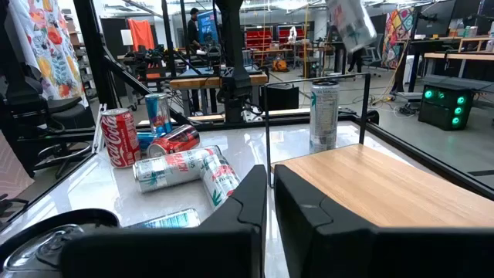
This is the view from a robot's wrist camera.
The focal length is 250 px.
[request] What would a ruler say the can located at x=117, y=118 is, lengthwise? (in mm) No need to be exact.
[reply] 124 mm.
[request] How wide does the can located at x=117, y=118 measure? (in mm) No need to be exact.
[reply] 63 mm.
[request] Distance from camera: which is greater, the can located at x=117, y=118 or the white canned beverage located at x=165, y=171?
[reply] The can.
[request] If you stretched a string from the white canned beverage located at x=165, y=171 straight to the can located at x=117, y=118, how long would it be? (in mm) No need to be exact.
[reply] 184 mm.
